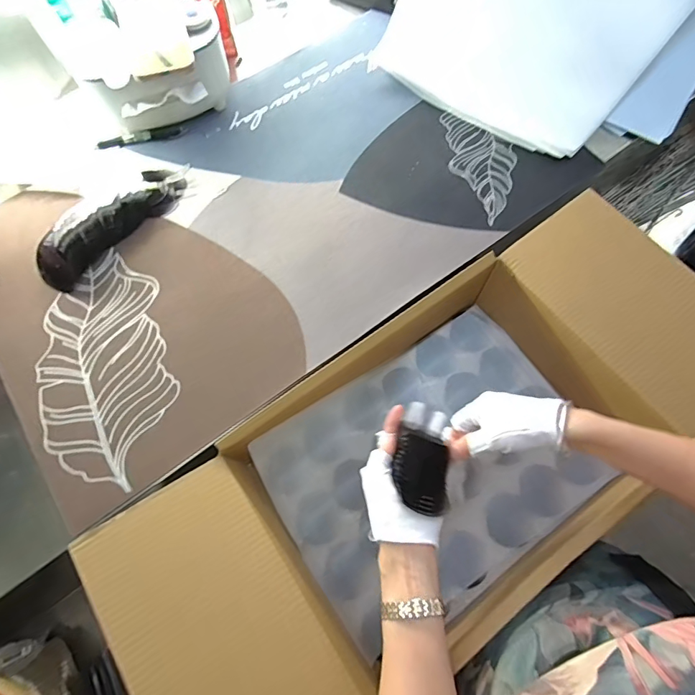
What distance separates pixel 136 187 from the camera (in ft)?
2.012

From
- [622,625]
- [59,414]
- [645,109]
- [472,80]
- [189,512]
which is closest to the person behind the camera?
[622,625]

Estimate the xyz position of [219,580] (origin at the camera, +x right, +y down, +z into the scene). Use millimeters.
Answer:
(-126, 230, 439)

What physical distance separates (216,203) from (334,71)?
30.6 centimetres

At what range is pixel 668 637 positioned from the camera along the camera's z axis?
23.8cm

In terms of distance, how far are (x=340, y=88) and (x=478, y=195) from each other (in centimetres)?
29.1

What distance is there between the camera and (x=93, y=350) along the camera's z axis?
1.751 ft

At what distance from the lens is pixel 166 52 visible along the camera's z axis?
715 millimetres

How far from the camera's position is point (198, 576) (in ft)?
1.433

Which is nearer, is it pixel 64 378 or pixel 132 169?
pixel 64 378

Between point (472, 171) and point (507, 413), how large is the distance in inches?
13.75

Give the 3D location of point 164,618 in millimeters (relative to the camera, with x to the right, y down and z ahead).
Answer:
(-170, 252, 413)

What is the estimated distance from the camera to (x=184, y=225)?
0.605 metres

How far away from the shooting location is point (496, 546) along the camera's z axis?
56.1 centimetres

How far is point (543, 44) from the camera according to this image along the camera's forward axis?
29.26 inches

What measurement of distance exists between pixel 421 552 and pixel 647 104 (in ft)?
2.165

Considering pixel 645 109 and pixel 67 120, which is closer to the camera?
pixel 645 109

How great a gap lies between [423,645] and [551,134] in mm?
751

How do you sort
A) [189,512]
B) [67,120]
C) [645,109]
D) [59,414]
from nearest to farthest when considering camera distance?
1. [189,512]
2. [59,414]
3. [645,109]
4. [67,120]

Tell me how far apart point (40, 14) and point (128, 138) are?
0.806ft

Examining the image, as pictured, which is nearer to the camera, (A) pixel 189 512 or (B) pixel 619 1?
(A) pixel 189 512

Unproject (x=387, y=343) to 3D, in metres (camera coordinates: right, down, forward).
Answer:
(0.051, -0.005, 0.569)

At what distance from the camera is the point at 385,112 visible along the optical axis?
2.163 feet
